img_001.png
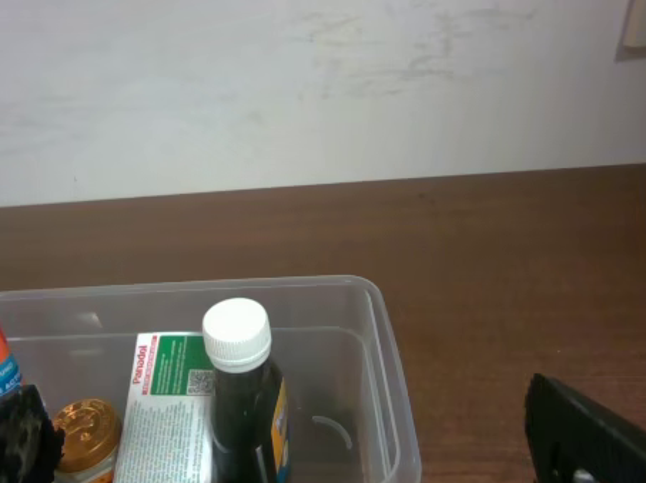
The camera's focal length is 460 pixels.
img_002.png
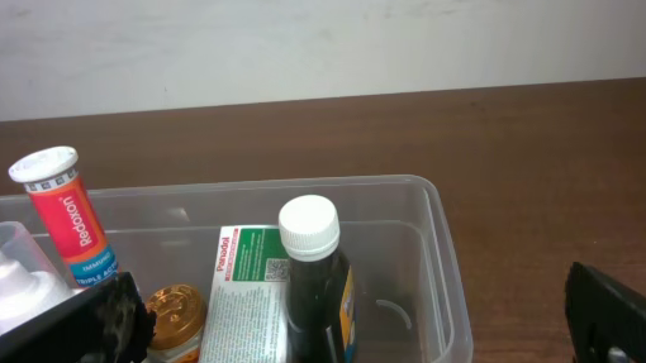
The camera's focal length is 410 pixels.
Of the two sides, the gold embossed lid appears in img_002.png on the left.
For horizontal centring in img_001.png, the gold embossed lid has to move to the right.
